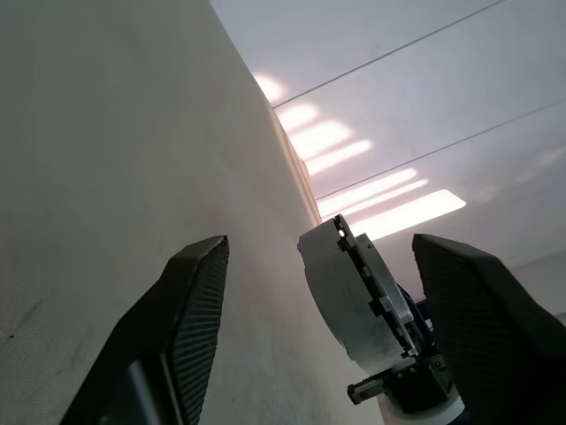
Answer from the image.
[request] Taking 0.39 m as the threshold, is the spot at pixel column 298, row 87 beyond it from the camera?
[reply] Yes.
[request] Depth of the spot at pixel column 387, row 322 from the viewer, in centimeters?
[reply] Roughly 15.9 cm.
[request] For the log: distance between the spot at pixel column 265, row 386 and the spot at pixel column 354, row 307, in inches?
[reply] approx 6.0 in
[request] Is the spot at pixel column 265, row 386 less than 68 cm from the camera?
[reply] Yes.
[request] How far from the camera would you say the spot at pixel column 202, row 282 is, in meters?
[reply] That's 0.077 m.
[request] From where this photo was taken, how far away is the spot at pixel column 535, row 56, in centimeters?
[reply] Somewhere near 81.1 cm.
